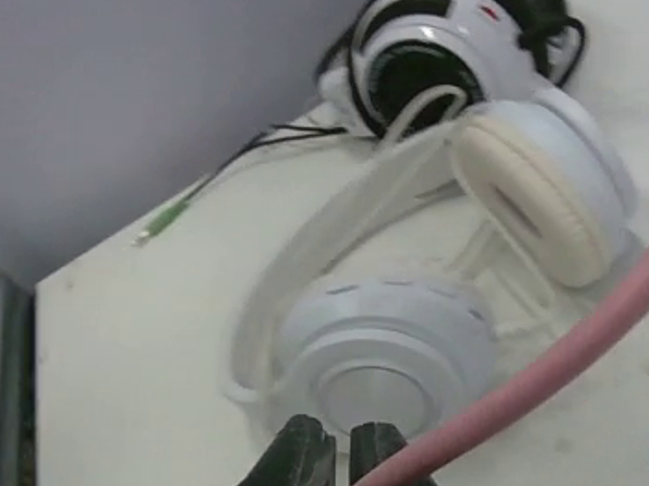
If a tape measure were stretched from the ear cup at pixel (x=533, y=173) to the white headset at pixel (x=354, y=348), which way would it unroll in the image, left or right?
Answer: left
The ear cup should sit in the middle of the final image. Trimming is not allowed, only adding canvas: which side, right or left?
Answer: right
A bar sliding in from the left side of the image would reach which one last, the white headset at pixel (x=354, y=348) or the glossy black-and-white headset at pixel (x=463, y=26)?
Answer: the glossy black-and-white headset
